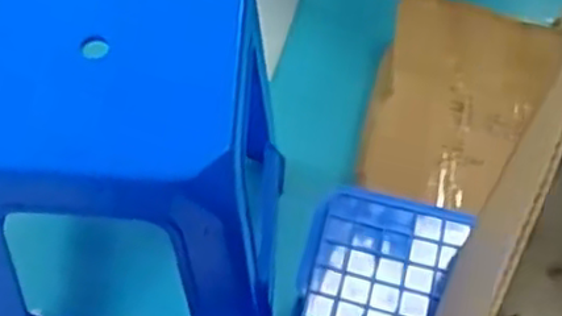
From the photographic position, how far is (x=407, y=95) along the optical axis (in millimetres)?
1103

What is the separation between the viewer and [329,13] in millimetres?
1406

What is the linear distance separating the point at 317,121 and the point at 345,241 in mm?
580

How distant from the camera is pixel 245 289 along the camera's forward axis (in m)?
0.966

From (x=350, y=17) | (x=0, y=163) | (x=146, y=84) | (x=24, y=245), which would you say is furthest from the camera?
(x=350, y=17)

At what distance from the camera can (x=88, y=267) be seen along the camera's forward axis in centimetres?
116.5

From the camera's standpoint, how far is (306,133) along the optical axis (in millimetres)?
1427

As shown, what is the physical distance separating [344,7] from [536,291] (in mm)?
865

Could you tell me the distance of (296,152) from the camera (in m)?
1.434

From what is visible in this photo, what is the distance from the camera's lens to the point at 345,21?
1.398 meters

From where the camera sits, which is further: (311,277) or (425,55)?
(425,55)

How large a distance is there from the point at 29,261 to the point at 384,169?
47.9cm

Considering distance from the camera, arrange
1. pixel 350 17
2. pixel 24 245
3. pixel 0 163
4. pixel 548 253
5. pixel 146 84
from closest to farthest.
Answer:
pixel 548 253 → pixel 0 163 → pixel 146 84 → pixel 24 245 → pixel 350 17

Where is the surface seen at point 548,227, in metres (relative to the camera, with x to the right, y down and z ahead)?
(0.202, 0.052, 0.642)

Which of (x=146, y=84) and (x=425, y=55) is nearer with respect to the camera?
(x=146, y=84)

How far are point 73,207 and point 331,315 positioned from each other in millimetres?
291

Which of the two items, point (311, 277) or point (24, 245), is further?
point (24, 245)

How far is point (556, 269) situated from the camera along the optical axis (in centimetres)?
63.1

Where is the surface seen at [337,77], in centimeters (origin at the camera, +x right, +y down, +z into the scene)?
(9.4, -13.6, 140.1)

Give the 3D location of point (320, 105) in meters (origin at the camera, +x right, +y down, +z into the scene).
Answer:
(0.067, -0.088, 1.417)

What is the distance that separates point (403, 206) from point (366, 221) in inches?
1.74

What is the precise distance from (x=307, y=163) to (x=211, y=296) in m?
0.522

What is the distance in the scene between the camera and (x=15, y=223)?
1.070 meters
